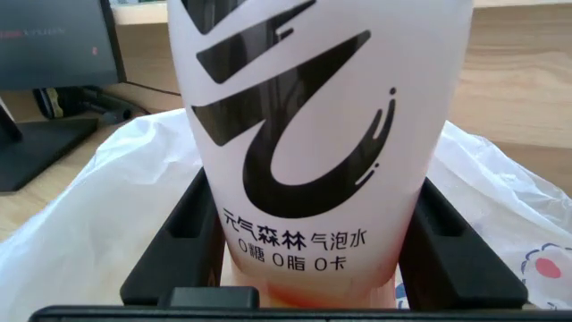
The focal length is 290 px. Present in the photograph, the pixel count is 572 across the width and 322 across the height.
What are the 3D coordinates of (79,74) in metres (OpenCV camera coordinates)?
(-0.228, -0.098, 0.317)

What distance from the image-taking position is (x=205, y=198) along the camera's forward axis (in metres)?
0.095

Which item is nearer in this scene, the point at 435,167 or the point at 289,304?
the point at 289,304

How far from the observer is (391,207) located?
0.071 metres

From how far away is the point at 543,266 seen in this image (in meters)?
0.166

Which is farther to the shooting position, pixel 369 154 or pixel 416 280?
pixel 416 280

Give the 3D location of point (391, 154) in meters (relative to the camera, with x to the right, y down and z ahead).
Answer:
(0.023, -0.002, 0.062)

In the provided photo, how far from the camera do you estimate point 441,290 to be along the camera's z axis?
0.070m

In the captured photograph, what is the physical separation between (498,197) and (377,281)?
0.140m

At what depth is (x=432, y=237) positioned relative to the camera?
79 millimetres

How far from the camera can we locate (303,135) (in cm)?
5.7

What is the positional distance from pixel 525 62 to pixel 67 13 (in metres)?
0.476

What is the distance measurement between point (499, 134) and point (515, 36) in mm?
112

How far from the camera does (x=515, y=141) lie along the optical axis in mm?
340

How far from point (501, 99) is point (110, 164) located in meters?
0.384

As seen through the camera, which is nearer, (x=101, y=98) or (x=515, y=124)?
(x=515, y=124)

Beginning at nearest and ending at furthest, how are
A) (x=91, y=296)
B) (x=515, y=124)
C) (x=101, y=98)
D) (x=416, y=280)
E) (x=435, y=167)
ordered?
(x=416, y=280)
(x=91, y=296)
(x=435, y=167)
(x=515, y=124)
(x=101, y=98)

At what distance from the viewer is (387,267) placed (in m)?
0.087

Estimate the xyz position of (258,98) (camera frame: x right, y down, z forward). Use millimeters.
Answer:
(-5, -12, 55)

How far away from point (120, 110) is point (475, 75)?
520mm

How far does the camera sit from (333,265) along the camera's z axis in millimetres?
76

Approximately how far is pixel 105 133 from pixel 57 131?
7.6 cm

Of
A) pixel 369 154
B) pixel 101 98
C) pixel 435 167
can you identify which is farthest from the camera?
pixel 101 98
